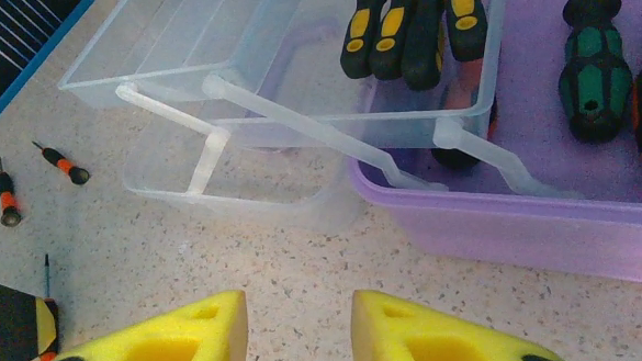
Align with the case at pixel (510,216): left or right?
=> right
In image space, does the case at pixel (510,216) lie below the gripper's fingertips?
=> no
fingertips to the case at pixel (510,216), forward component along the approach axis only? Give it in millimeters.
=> about 55 millimeters
